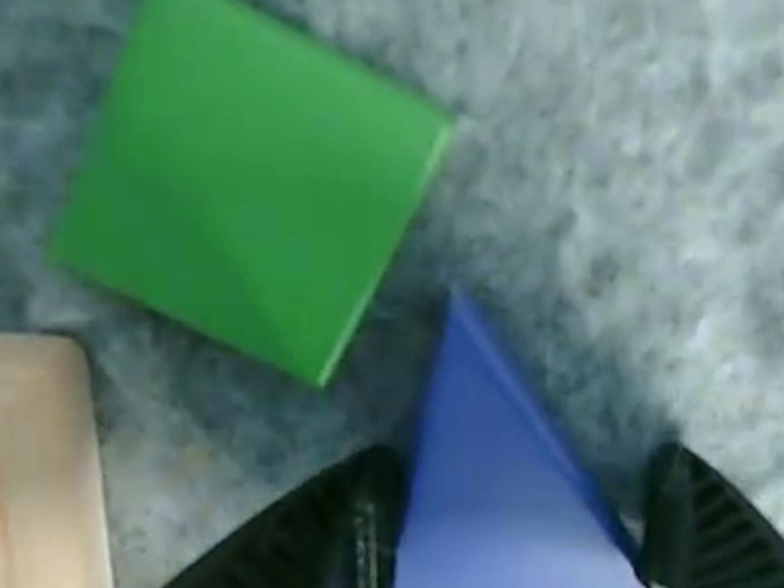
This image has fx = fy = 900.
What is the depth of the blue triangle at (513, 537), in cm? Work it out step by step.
Physical span ≈ 2.8 cm
Edges: (408, 512), (631, 566)
Span in pixels = √((631 − 408)² + (566 − 512)²) = 229 px
Distance = focal length × physical span ÷ span in pixels = 900 × 2.8 ÷ 229 = 11.0 cm
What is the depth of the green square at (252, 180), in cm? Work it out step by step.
Physical span ≈ 3.4 cm
Edges: (102, 110), (394, 246)
Span in pixels = √((394 − 102)² + (246 − 110)²) = 322 px
Distance = focal length × physical span ÷ span in pixels = 900 × 3.4 ÷ 322 = 9.5 cm
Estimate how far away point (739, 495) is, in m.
0.107
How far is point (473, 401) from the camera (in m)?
0.105
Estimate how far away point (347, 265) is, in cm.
10.1
